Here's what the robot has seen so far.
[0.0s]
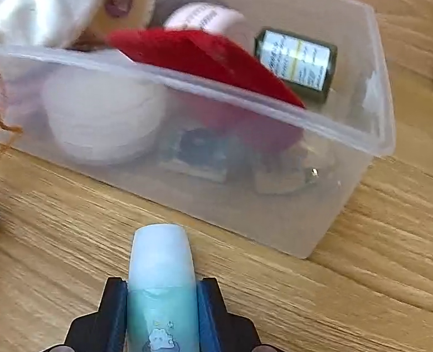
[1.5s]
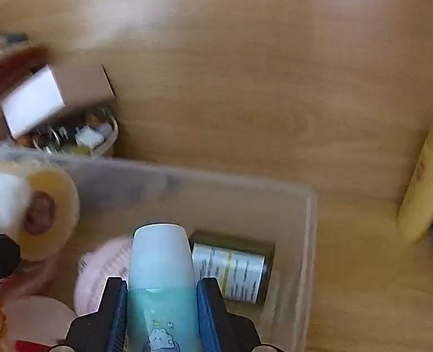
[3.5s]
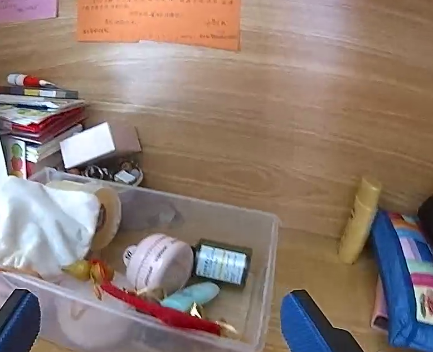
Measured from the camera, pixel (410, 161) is 37.1 centimetres away.
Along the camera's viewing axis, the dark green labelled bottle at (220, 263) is 30.4 centimetres out.
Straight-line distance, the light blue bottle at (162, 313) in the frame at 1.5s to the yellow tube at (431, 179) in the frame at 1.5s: 21.8 centimetres.
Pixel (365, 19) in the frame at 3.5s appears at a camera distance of 32.6 centimetres.
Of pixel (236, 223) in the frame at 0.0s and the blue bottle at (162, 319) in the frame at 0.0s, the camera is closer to the blue bottle at (162, 319) in the frame at 0.0s.
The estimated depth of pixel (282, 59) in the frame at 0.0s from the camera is 20.4 centimetres.
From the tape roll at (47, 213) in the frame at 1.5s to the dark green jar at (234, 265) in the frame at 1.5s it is 12.4 centimetres.
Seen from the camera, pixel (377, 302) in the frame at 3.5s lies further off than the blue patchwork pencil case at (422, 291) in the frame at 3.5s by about 5.1 centimetres.
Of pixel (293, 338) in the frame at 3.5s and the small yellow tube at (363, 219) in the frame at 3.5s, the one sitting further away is the small yellow tube at (363, 219) in the frame at 3.5s.
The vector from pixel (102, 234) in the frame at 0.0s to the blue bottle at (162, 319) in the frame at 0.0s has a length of 6.1 centimetres.
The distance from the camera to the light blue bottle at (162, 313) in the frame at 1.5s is 10.4 centimetres.
